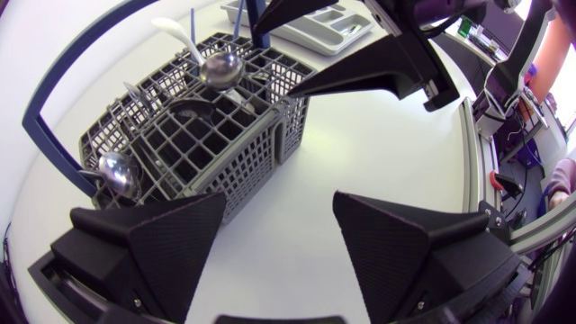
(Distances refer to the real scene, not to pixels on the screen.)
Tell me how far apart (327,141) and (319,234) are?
0.420ft

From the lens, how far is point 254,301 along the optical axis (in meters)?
0.171

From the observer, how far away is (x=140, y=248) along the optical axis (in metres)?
0.039

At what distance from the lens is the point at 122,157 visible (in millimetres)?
119

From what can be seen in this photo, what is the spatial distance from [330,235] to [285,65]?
7.50 inches

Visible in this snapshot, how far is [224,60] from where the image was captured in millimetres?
128

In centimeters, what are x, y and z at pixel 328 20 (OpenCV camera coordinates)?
(13.9, -35.7, 48.4)

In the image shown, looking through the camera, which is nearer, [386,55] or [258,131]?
[386,55]

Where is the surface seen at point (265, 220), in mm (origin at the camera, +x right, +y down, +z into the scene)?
(-17, 85, 222)

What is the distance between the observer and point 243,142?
0.147m

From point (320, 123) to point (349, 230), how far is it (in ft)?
0.748

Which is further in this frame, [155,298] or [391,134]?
[391,134]

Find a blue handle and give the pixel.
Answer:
[59, 150]

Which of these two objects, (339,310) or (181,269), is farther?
(339,310)

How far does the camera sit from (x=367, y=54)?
95 millimetres

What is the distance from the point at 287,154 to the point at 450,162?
11.45 inches

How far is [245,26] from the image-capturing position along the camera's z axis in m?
0.474

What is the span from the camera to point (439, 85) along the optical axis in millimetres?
90
